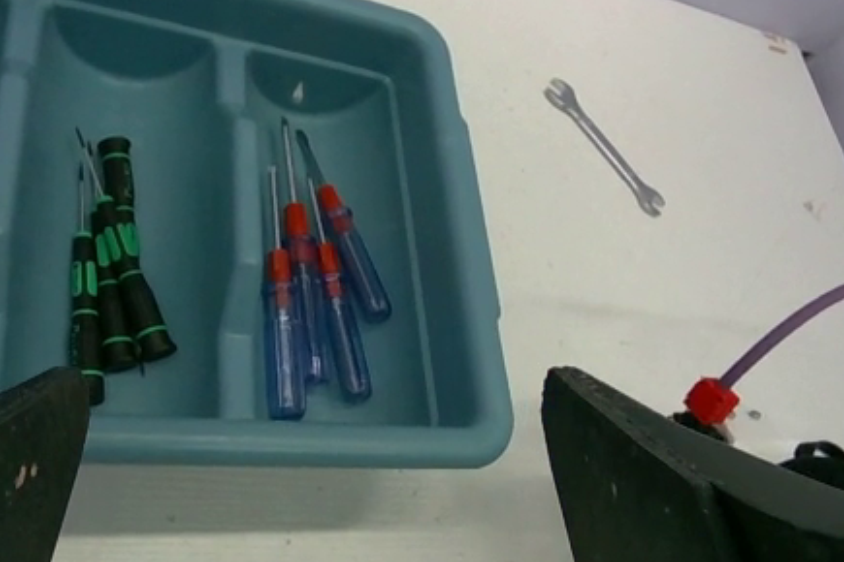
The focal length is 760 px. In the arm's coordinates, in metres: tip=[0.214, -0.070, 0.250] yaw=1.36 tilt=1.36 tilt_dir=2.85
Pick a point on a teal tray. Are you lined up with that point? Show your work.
Teal tray: at (101, 31)
Going straight down, the gripper lands at: (124, 556)
Gap right in the image ~ -0.056 m
Gap up in the image ~ 0.293 m
Image right, in the arm's axes = (cos(yaw), sin(yaw)) = (cos(1.36), sin(1.36)) = (0.209, 0.978)
Image up, in the arm's axes = (-sin(yaw), cos(yaw)) = (-0.978, 0.209)
Move = gap right * image right + gap up * image up = -0.056 * (0.209, 0.978) + 0.293 * (-0.978, 0.209) = (-0.298, 0.006) m
Target = tip + move = (0.214, -0.070) + (-0.298, 0.006) = (-0.084, -0.064) m
Length of the move = sqrt((-0.298)**2 + 0.006**2) = 0.298 m
Lined up (within 0.02 m)? 0.298 >= 0.02, so no
